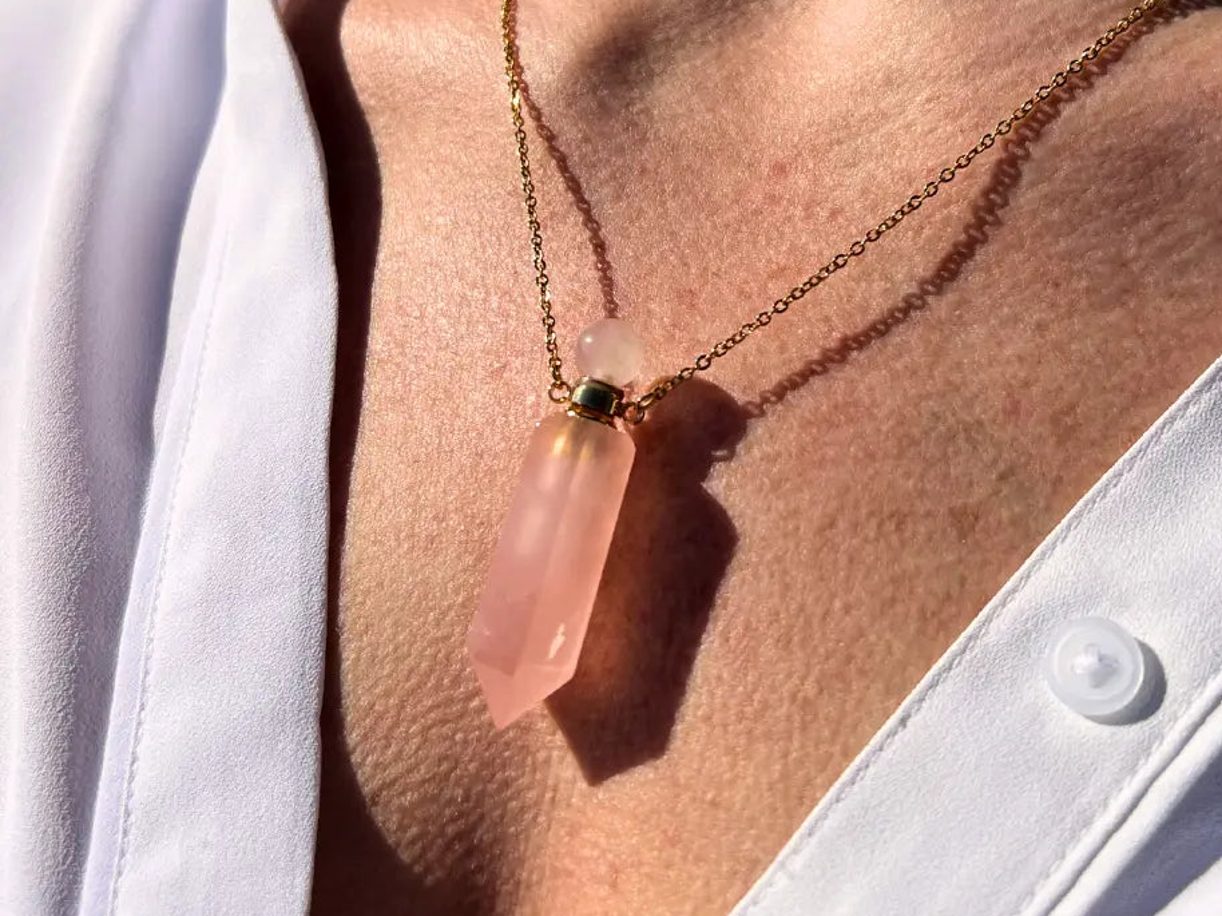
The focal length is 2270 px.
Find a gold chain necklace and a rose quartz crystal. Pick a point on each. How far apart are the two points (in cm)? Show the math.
Gold chain necklace: pixel (611, 356), depth ≈ 25.9 cm
Rose quartz crystal: pixel (547, 560), depth ≈ 24.6 cm
Offset in the image plane ≈ 2.2 cm
Depth offset = 25.9 - 24.6 = 1.3 cm
Distance = √(offset in the image plane² + depth offset²) = √(2.2² + 1.3²) = 2.6 cm
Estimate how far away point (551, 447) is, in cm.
25.2
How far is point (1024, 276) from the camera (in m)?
0.27
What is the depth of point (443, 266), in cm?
27.7
